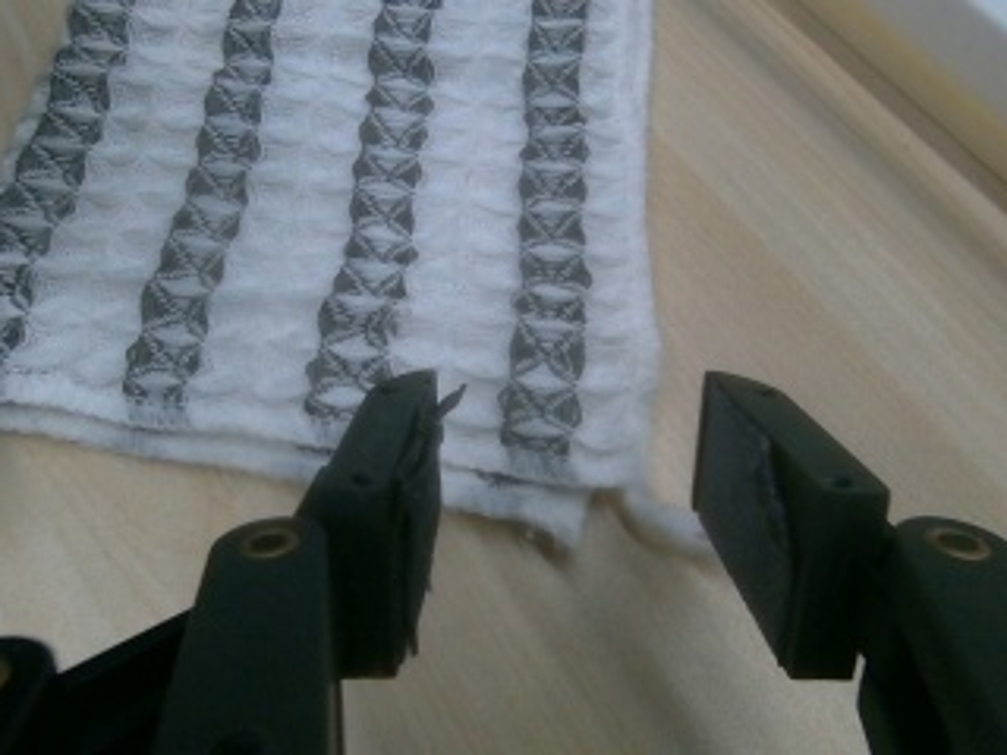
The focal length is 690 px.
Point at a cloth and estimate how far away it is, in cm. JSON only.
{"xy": [309, 206], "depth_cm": 13.9}
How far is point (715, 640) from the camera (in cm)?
11.1
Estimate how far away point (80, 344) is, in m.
0.12
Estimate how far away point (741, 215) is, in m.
0.14
